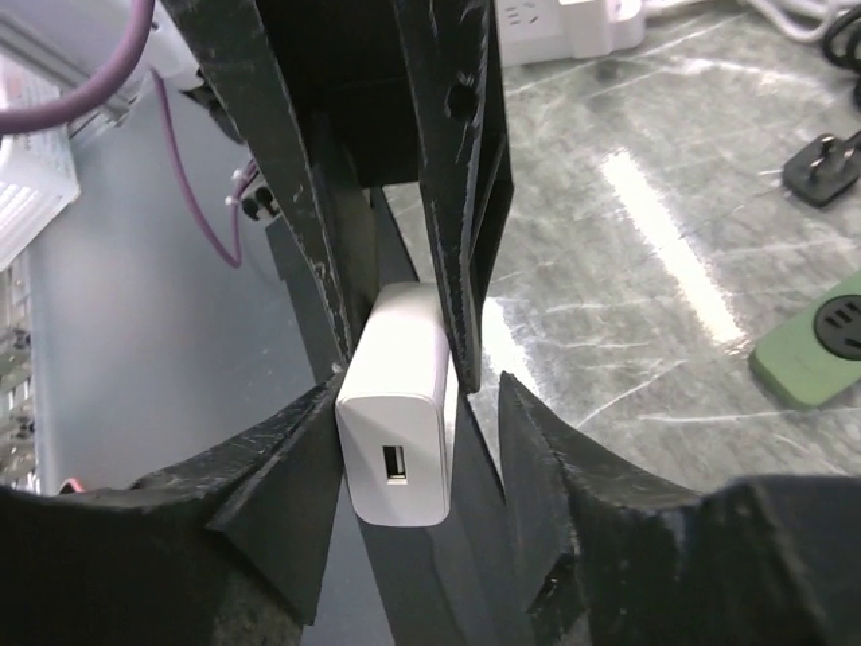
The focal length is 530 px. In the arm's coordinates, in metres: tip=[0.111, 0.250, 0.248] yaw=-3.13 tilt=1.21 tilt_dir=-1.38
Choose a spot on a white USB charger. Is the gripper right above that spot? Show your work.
White USB charger: pixel (396, 404)
Going straight down, the gripper lands at: (421, 385)
Gap right in the picture ≈ 0.007 m, ignoring height (the point only appears left of the landing spot because of the viewpoint)
Gap up in the picture ≈ -0.009 m
Picture right, in the arm's axes = (cos(yaw), sin(yaw)) = (cos(-3.13), sin(-3.13)) = (-1.000, -0.012)
Picture up, in the arm's axes = (-sin(yaw), cos(yaw)) = (0.012, -1.000)
Move = gap right × picture right + gap up × picture up = 0.007 × (-1.000, -0.012) + (-0.009) × (0.012, -1.000) = (-0.007, 0.009) m
Goal = tip + move = (0.111, 0.250) + (-0.007, 0.009) = (0.104, 0.259) m
Length of the move = √((-0.007)² + 0.009²) = 0.011 m
Lined up (within 0.02 m)? 0.011 < 0.02, so yes
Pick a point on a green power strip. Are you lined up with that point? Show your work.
Green power strip: pixel (799, 370)
Going straight down, the gripper lands at: (421, 385)
Gap right in the picture ≈ 0.123 m
Gap up in the picture ≈ 0.031 m
Picture right, in the arm's axes = (cos(yaw), sin(yaw)) = (cos(-3.13), sin(-3.13)) = (-1.000, -0.012)
Picture up, in the arm's axes = (-sin(yaw), cos(yaw)) = (0.012, -1.000)
Move = gap right × picture right + gap up × picture up = 0.123 × (-1.000, -0.012) + 0.031 × (0.012, -1.000) = (-0.123, -0.032) m
Goal = tip + move = (0.111, 0.250) + (-0.123, -0.032) = (-0.012, 0.218) m
Length of the move = √((-0.123)² + (-0.032)²) = 0.127 m
Lined up (within 0.02 m)? 0.127 ≥ 0.02, so no
